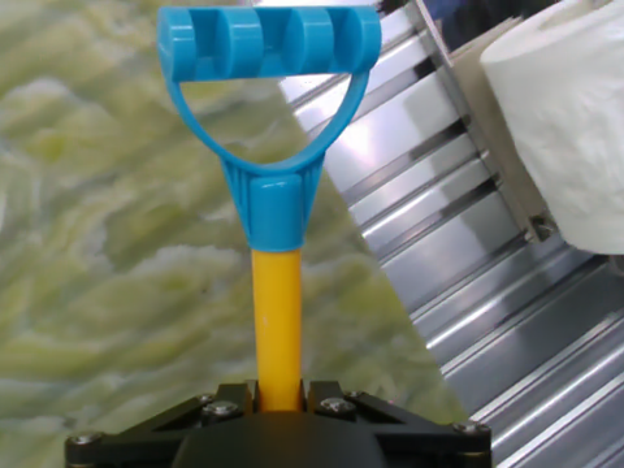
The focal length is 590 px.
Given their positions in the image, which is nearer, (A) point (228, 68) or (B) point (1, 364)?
(A) point (228, 68)

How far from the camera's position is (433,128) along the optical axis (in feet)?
1.112

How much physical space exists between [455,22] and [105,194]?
0.212m

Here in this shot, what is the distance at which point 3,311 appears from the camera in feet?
0.964

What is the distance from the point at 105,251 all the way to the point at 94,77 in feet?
0.290

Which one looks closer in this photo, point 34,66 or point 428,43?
point 34,66

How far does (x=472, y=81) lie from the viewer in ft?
1.099

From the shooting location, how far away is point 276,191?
13.2 centimetres

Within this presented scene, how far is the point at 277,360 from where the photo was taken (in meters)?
0.144

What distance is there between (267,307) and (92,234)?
19.1 centimetres

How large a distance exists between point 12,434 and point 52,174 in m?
0.137

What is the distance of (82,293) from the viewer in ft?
0.991

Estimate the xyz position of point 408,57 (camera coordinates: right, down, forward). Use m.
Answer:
(0.054, -0.099, 0.331)

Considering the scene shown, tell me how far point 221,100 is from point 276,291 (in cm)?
19.3

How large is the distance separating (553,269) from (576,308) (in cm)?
3.1

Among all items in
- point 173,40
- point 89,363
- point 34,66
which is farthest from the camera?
point 89,363

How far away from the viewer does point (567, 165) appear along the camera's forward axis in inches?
10.63

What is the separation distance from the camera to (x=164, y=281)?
0.311 m

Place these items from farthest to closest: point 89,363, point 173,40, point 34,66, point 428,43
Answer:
point 428,43 > point 89,363 > point 34,66 > point 173,40

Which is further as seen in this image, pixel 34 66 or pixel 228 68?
pixel 34 66

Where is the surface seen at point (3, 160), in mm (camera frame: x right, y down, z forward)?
(-152, -36, 285)

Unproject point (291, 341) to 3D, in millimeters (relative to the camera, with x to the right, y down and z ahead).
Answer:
(-5, 26, 143)

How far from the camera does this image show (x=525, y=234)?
36.0cm
